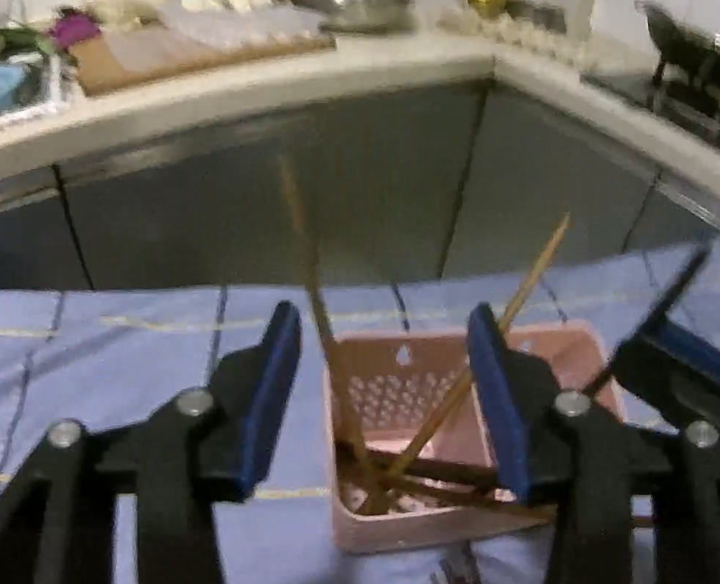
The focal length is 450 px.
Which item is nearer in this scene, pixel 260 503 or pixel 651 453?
pixel 651 453

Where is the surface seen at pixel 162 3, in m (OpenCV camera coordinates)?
(-0.380, -0.515, 0.660)

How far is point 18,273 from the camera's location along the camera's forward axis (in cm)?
45.6

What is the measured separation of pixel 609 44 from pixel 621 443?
124.8 cm

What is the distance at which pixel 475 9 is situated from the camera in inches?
34.09

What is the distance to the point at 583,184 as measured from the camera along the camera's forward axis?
27.96 inches

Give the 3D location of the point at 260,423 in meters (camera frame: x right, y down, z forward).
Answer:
(-0.020, 0.026, 0.086)

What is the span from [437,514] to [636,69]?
104.2 cm

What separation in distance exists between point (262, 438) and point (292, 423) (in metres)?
0.24

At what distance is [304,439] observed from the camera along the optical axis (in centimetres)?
31.1

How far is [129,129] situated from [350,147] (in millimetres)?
342

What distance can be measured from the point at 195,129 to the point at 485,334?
0.50 metres

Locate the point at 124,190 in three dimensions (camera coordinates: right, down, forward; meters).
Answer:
(-0.289, -0.112, 0.492)

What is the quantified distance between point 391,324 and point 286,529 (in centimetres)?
20.5

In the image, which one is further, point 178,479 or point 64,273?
point 64,273

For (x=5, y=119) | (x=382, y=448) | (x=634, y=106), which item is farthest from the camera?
(x=634, y=106)

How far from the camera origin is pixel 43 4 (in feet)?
1.97

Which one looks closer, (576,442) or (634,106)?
(576,442)

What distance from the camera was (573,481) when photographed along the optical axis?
0.07m

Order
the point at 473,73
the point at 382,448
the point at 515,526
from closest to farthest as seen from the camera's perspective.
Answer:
the point at 515,526
the point at 382,448
the point at 473,73

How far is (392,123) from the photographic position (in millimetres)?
696

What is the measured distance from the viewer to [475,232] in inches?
38.47

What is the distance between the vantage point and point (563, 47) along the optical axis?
0.77 meters
